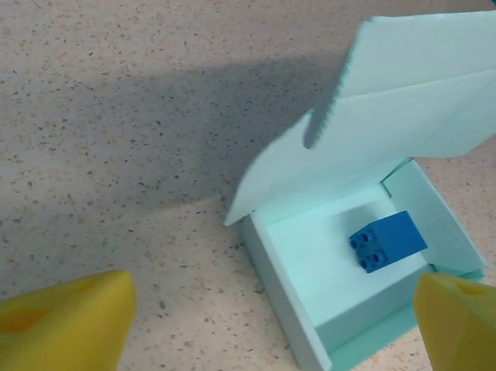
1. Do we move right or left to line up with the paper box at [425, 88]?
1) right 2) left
1)
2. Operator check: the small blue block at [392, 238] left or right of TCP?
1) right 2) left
1)
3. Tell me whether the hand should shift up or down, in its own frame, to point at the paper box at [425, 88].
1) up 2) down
1)
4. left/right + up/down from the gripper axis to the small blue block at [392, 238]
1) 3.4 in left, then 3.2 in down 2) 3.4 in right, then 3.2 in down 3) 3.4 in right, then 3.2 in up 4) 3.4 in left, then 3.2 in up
2)
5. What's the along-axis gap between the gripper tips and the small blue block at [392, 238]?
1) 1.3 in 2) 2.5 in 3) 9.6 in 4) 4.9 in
4)
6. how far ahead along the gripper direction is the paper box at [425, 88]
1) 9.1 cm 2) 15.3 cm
1)
